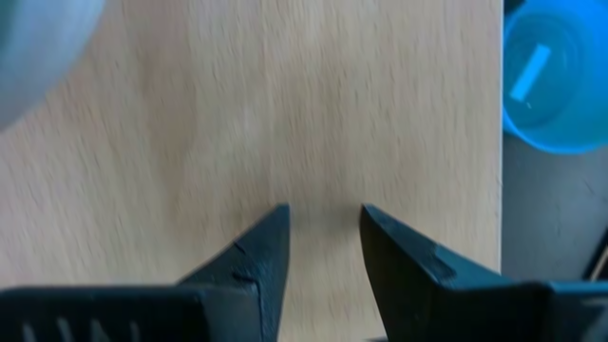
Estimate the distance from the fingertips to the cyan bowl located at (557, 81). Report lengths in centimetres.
Roughly 25.8 centimeters
